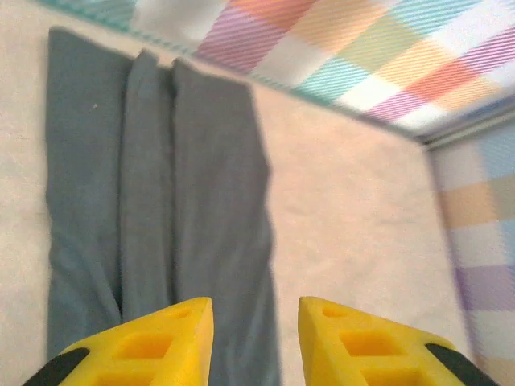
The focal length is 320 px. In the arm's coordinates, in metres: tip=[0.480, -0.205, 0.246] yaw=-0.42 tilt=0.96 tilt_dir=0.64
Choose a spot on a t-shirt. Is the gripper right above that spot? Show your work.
T-shirt: pixel (162, 185)
Going straight down, the gripper lands at: (102, 309)
Offset right in the image ≈ 0.041 m
Offset up in the image ≈ 0.124 m
Image right, in the arm's axes = (cos(yaw), sin(yaw)) = (cos(-0.42), sin(-0.42)) = (0.913, -0.408)
Image up, in the arm's axes = (-sin(yaw), cos(yaw)) = (0.408, 0.913)
Move = offset right * image right + offset up * image up = 0.041 * (0.913, -0.408) + 0.124 * (0.408, 0.913) = (0.088, 0.096) m
Target = tip + move = (0.480, -0.205) + (0.088, 0.096) = (0.568, -0.109) m
Length of the move = sqrt(0.088^2 + 0.096^2) = 0.130 m
Lined up (within 0.02 m)? 0.130 >= 0.02, so no
